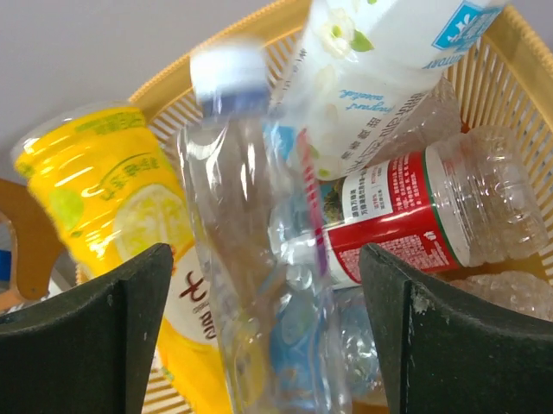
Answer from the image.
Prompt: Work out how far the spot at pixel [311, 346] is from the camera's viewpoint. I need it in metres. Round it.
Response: 0.17 m

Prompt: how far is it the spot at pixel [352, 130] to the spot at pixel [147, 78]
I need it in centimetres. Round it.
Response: 42 cm

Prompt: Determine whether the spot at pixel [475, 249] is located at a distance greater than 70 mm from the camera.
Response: yes

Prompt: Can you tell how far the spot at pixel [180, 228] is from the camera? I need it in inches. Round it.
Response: 7 in

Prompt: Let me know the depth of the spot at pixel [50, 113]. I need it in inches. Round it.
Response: 20 in

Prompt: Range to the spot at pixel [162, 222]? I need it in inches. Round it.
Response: 7 in

